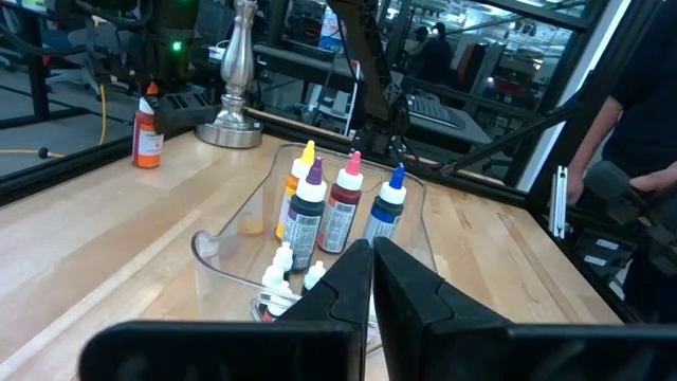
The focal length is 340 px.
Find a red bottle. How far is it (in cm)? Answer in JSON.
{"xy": [346, 194], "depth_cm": 37.7}
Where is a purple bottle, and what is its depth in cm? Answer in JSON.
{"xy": [307, 206], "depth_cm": 33.3}
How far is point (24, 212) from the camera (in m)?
0.335
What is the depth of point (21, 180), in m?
0.351
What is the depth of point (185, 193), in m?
0.449
